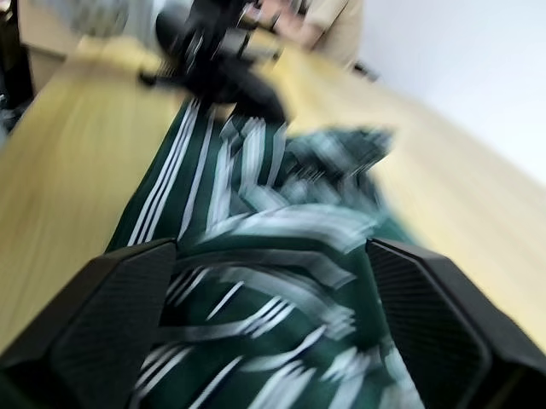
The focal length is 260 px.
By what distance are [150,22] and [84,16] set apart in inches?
2.25

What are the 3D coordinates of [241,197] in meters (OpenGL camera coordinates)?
(-0.022, 0.016, -0.179)

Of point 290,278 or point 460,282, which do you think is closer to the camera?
point 460,282

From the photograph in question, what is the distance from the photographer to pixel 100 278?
0.202ft

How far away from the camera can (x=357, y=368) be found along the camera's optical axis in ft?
0.418

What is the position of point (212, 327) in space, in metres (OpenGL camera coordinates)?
(-0.027, -0.048, -0.115)

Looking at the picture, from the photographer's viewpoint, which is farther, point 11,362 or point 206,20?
point 206,20

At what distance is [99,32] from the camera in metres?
0.229

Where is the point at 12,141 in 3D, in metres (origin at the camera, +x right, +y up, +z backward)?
(-0.161, 0.049, -0.157)

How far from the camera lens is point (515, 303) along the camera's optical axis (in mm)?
239

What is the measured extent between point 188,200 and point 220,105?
0.105 meters

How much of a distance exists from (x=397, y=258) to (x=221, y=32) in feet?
0.657

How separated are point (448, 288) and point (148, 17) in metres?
0.286

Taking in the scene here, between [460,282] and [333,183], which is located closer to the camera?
[460,282]

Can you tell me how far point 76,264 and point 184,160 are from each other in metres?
0.097

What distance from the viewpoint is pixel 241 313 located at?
122 millimetres

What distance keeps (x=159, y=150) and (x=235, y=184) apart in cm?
6.2

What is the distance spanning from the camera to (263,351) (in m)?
0.116

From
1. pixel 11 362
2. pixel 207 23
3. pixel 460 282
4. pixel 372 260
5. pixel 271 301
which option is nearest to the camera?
pixel 11 362

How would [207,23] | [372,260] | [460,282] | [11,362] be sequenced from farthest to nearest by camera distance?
[207,23], [372,260], [460,282], [11,362]

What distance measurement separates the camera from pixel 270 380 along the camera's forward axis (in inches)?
4.31

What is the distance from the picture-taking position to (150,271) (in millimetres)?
81

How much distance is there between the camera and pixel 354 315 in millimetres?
145
